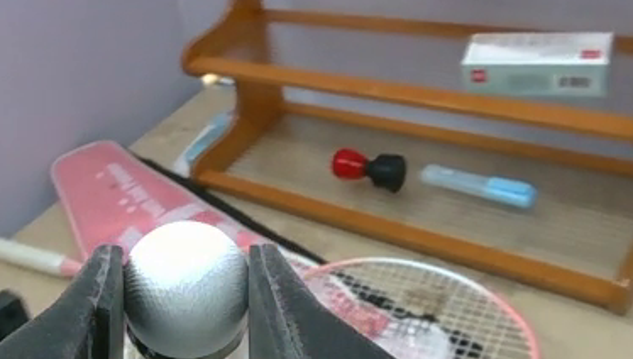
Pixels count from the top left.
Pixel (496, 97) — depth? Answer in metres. 0.659 m
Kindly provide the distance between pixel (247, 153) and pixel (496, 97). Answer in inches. 14.9 in
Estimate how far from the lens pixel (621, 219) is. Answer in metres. 0.738 m
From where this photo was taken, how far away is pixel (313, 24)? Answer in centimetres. 87.2 cm
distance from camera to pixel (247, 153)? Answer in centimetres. 94.9 cm
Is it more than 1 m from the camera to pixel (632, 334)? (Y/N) N
